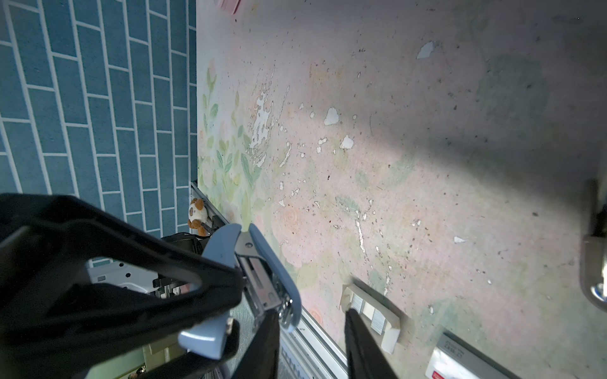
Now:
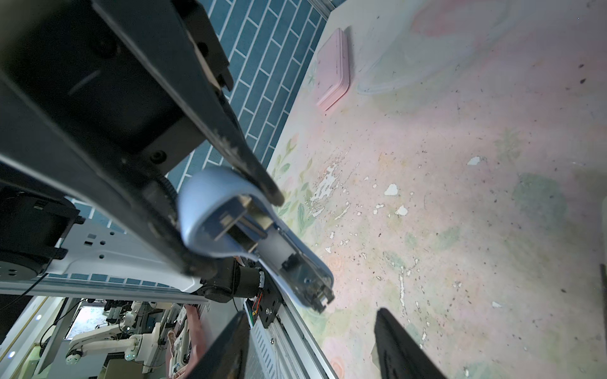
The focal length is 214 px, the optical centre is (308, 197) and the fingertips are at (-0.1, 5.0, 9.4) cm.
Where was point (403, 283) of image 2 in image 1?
[360, 228]
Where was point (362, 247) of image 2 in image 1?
[313, 194]
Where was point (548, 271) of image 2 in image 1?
[518, 193]
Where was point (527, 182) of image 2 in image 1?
[497, 69]
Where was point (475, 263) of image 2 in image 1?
[433, 196]
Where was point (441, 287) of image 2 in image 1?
[399, 228]
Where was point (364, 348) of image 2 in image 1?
[335, 296]
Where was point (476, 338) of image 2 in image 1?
[439, 276]
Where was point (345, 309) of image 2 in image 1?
[311, 262]
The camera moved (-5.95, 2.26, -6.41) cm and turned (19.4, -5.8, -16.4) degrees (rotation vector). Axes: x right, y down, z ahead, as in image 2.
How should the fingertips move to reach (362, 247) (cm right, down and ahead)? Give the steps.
Same point in image 1: (313, 194)
Lens distortion: small
Corrected for the turn = (313, 194) rotated by (-19.4, 5.8, 16.4) degrees = (325, 273)
Parallax in x = 325 - 362 = -37 px
Pixels from centre = 325 - 308 = 17 px
Depth = (focal length * move right - pixels from centre * move ahead) / parallax = (214 * (-5.95) - 17 * (-6.41)) / (-37) = (-1273.3 - (-108.97)) / (-37) = -1164.33 / (-37) = 31.5 cm
Right of the camera ≈ 7.9 cm
Down from the camera ≈ 6.7 cm
Offset = (right, down, depth) - fingertips = (7.9, 6.7, 31.5) - (-0.1, 5.0, 9.4) = (8.0, 1.7, 22.1) cm
Between the fingers? no
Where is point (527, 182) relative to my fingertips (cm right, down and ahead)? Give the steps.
Same point in image 1: (497, 69)
Lens distortion: small, but non-square pixels can throw off triangulation
Depth ≈ 20.0 cm
Right of the camera = (x - centre x) * depth / focal length = (527 - 308) * 20.0 / 214 = 20.5 cm
Down from the camera = (y - centre y) * depth / focal length = (182 - 197) * 20.0 / 214 = -1.4 cm
Offset = (right, down, depth) - fingertips = (20.5, -1.4, 20.0) - (-0.1, 5.0, 9.4) = (20.6, -6.4, 10.6) cm
Between the fingers? no
